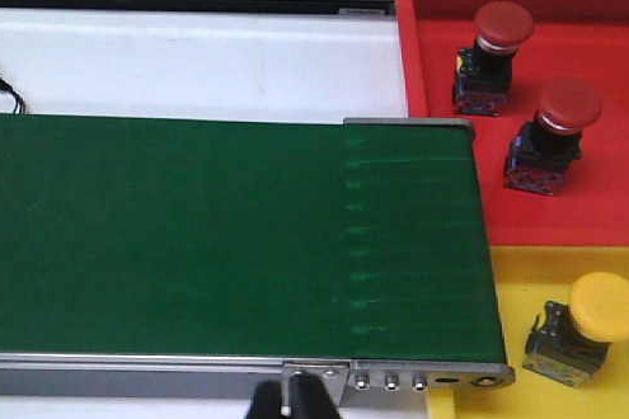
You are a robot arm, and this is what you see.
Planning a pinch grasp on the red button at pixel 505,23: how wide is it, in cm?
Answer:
3.6 cm
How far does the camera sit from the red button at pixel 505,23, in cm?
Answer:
40.0 cm
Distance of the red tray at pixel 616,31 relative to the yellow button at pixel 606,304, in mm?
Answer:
307 mm
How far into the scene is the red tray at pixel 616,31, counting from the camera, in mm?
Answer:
505 mm
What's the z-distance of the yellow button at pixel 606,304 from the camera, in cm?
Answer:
30.3 cm
